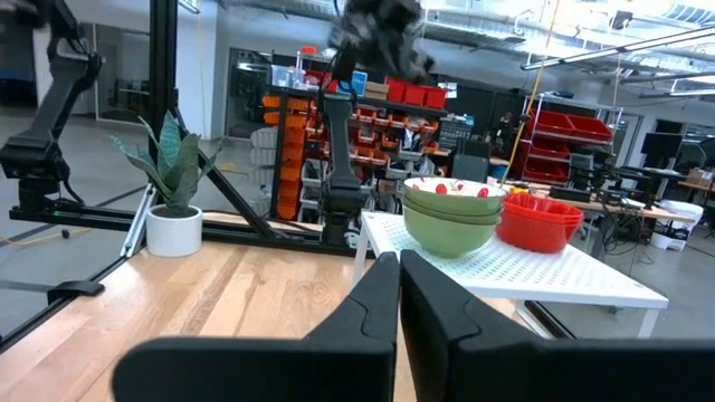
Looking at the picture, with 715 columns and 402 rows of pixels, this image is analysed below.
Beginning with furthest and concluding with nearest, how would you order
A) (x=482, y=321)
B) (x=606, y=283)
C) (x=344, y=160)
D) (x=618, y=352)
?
(x=344, y=160)
(x=606, y=283)
(x=482, y=321)
(x=618, y=352)

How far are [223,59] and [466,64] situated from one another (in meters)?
3.426

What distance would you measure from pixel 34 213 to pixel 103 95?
194.04 inches

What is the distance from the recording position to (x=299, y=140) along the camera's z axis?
3.175 m

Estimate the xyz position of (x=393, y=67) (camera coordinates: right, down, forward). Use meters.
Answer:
(0.055, -0.216, 0.567)

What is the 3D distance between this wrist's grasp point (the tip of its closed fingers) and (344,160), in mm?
703

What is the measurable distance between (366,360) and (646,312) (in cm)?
51.5

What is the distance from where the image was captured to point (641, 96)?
5.168 m

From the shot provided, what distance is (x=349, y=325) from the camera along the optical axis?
61 millimetres

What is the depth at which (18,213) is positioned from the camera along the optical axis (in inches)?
43.42

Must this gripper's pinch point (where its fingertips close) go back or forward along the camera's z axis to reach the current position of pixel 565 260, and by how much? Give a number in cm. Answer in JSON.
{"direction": "forward", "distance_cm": 40.0}

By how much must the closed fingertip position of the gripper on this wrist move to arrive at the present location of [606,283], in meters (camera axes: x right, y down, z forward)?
(0.292, 0.078, 0.327)

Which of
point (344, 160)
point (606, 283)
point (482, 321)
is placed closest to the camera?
point (482, 321)

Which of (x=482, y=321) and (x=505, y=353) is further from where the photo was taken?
(x=482, y=321)

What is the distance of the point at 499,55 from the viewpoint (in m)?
5.126

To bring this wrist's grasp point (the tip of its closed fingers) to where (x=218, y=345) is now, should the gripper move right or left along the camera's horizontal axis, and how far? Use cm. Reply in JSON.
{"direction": "left", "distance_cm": 2.4}

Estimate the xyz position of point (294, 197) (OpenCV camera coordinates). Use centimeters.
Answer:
(-57.9, -6.2, 322.0)

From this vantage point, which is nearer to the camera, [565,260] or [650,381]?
[650,381]

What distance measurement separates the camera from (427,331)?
0.237ft

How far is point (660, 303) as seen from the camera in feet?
1.344

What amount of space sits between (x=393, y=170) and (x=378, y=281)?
2.402 meters

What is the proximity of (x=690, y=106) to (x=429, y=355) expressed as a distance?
718.9 centimetres

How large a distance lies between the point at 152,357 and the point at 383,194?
2.550 meters

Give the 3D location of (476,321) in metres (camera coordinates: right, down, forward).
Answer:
(0.021, 0.021, 0.064)

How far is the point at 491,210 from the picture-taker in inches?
18.19

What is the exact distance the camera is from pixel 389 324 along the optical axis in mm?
62
